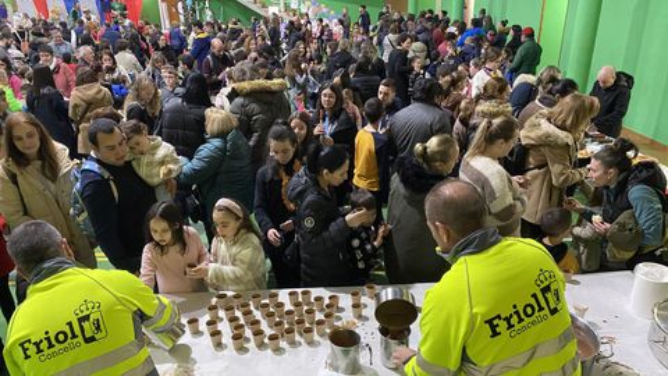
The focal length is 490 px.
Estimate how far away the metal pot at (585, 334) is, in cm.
188.7
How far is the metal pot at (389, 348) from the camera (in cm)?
206.7
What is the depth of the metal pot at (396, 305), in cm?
220.7
